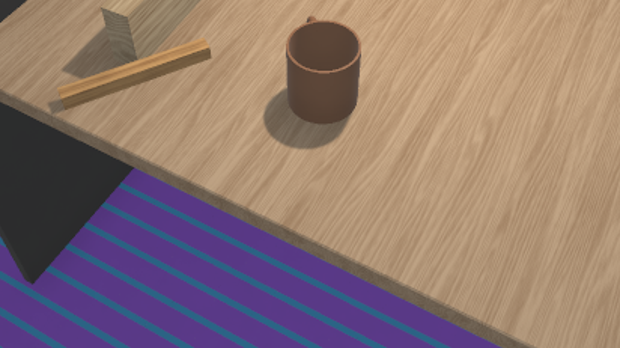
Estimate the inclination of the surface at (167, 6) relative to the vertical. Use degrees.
0
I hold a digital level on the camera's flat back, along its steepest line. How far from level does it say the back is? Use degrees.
36
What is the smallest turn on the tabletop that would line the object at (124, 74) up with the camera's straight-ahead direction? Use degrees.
62
